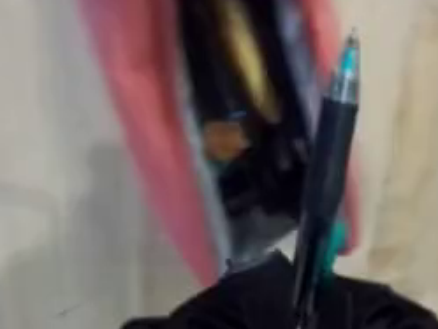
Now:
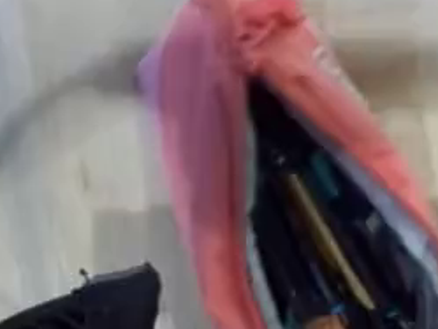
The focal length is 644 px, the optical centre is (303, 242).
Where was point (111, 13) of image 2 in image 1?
out of view
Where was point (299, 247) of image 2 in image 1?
[204, 39]
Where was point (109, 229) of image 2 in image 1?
out of view
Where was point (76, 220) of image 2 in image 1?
out of view
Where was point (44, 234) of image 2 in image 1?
out of view
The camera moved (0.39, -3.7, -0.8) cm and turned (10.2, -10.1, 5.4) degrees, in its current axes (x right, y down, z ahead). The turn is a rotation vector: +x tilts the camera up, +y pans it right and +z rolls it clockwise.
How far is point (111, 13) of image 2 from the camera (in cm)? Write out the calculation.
Match in image 1: out of view, so can't triangulate
Depth by eye ≈ 29.4 cm
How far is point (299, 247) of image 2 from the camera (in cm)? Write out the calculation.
Match in image 1: (204, 39)
Lens distortion: small
Corrected for the turn = (204, 39) rotated by (-10.2, 10.1, -5.4) degrees = (308, 166)
Disparity in y = 166 - 247 = -81 px
Pixels from centre = 166 - 242 = -76 px
Depth = (focal length × move down - pixels from centre × move ahead) / disparity = (644 × (-3.7) - (-76) × (-0.8)) / (-81) = (-2382.8 - 60.8) / (-81) = -2443.6 / (-81) = 30.2 cm
